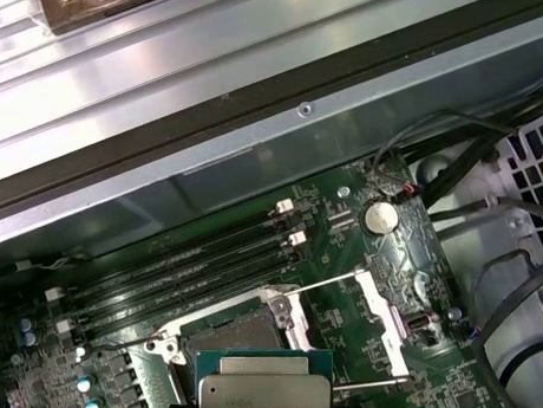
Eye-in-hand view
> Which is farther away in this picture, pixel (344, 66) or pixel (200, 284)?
Pixel (200, 284).
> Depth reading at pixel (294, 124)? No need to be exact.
15 cm.
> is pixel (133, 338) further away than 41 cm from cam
No.
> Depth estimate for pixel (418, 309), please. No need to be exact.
29 cm.
